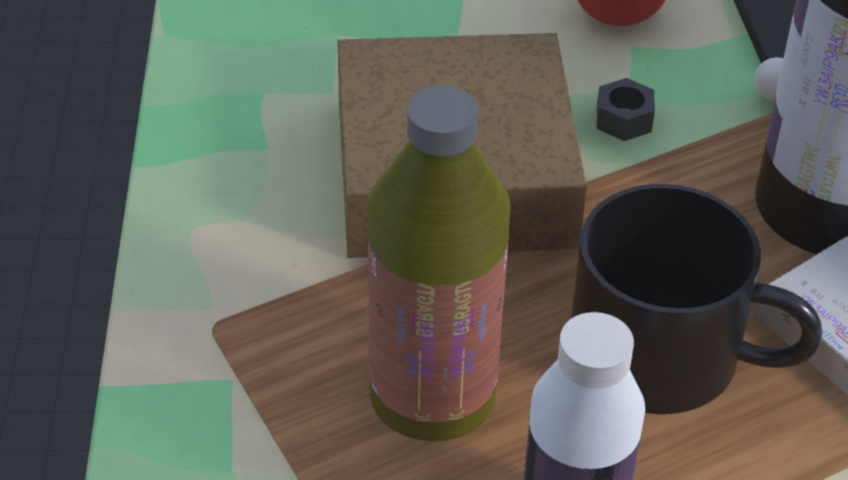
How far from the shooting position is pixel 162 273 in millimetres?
912

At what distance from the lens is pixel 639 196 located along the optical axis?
856 mm

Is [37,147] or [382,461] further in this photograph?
[37,147]

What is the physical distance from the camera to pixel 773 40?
1.04 meters

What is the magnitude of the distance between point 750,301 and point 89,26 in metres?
1.78

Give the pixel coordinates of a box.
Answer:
(507,125)

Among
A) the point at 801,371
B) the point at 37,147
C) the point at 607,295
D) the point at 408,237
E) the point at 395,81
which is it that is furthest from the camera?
the point at 37,147

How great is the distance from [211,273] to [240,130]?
11.4 cm

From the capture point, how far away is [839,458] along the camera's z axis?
2.732ft

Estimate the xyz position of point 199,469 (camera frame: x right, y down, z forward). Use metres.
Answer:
(-0.108, 0.110, 0.823)

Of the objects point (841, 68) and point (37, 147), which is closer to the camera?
point (841, 68)

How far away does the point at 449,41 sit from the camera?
0.97 meters

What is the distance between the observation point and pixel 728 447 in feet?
2.74

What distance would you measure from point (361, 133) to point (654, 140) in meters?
0.18

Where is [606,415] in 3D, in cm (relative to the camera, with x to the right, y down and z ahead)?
(7.5, 7.3, 71.0)

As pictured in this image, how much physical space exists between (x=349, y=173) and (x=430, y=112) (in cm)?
18.0

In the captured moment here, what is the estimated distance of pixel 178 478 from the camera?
81.9cm

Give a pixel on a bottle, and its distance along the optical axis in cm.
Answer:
(586, 406), 70.8 cm

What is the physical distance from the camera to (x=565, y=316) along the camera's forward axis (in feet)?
2.93
